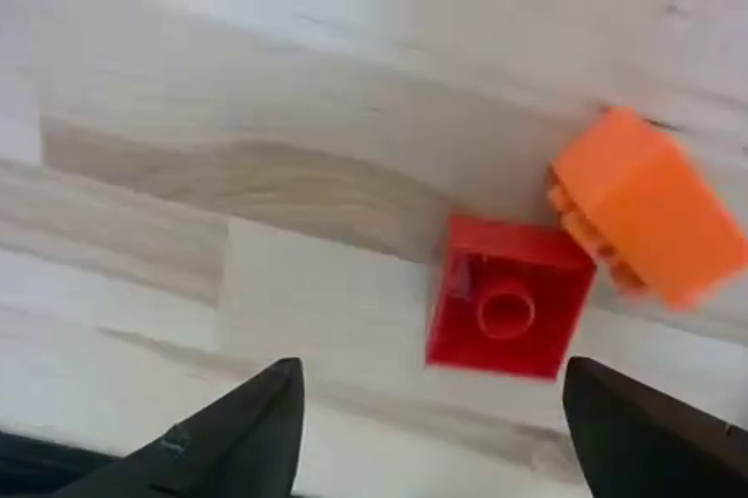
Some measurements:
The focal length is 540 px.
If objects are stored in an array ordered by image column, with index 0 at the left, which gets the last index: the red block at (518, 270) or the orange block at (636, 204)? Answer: the orange block
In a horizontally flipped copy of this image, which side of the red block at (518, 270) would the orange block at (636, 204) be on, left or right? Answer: left
